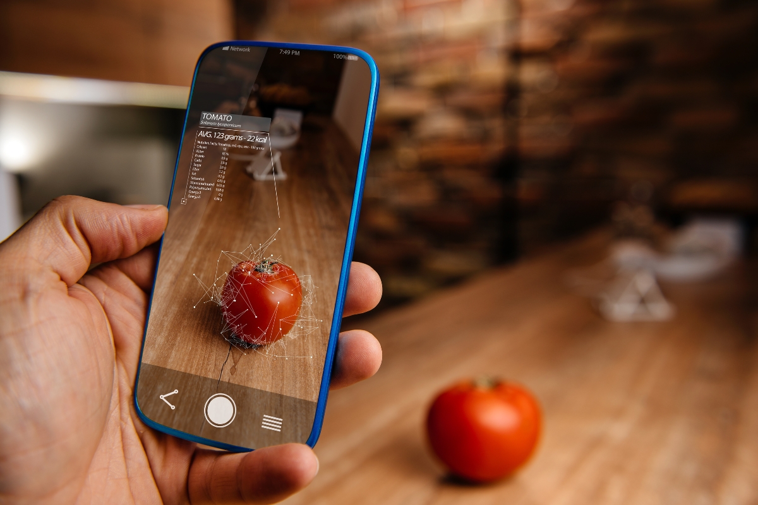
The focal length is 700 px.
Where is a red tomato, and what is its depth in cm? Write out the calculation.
Position in the image: (484, 429)
Edges: (427, 432), (541, 423)
Size in the image = √((541 - 427)² + (432 - 423)²) = 114 px
Physical size ≈ 6.2 cm
Depth = focal length · physical size / size in the image = 700 · 6.2 / 114 = 38.1 cm
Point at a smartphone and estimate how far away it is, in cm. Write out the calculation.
Position in the image: (258, 243)
Edges: (219, 447), (298, 44)
Size in the image = √((298 - 219)² + (447 - 44)²) = 411 px
Physical size ≈ 17.4 cm
Depth = focal length · physical size / size in the image = 700 · 17.4 / 411 = 29.6 cm
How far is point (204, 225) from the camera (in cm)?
30.8
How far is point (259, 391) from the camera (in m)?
0.29
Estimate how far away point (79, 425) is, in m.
0.28
